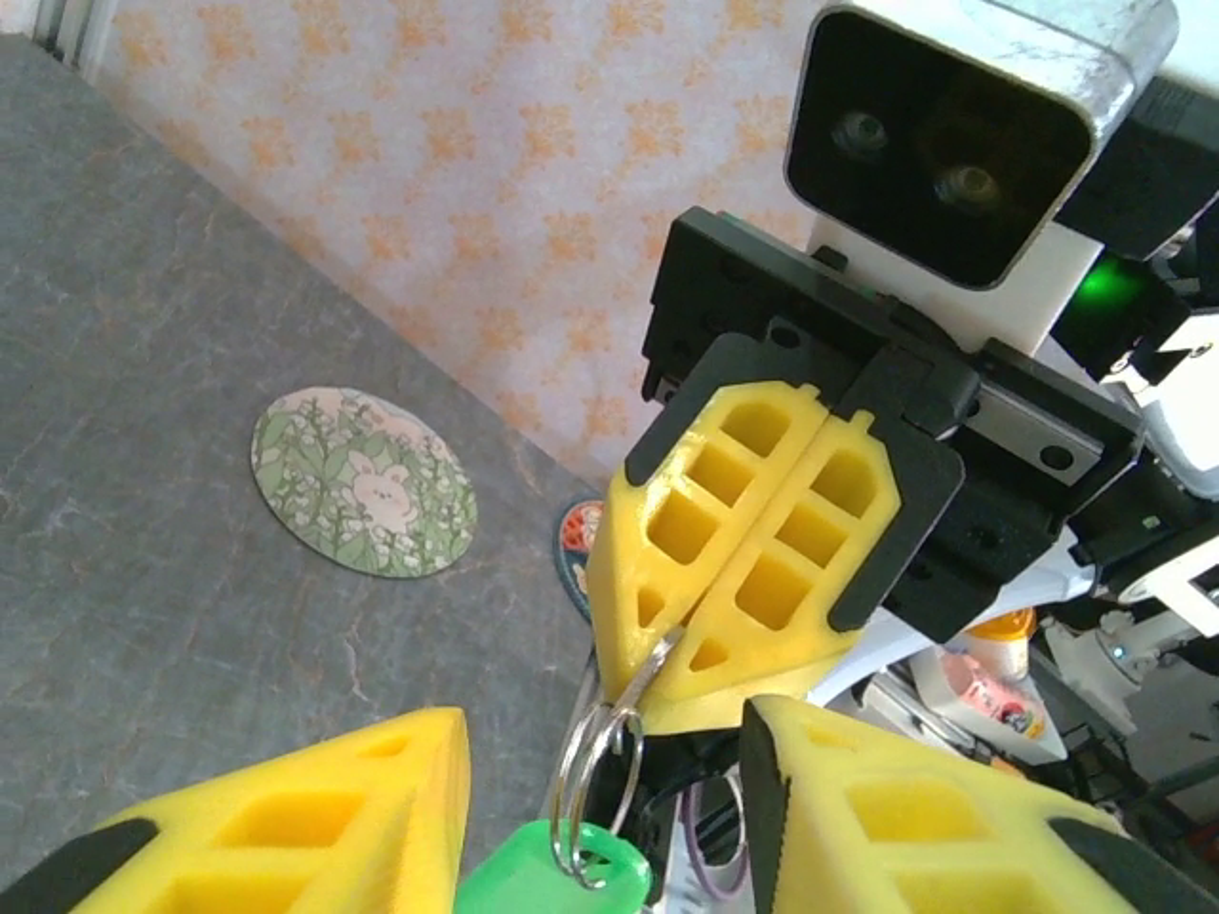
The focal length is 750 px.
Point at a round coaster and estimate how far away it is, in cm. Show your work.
Location: (357, 476)
Endpoints: (280, 400), (447, 567)
Size in pixels = sqrt((447 - 280)**2 + (567 - 400)**2) = 236 px
True size ~ 17.8 cm
Distance from the camera = focal length * true size / size in pixels = 750 * 17.8 / 236 = 56.6 cm
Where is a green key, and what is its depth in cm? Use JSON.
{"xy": [530, 871], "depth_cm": 10.9}
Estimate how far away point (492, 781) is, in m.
0.475
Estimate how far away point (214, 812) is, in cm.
6.6
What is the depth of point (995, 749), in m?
0.937
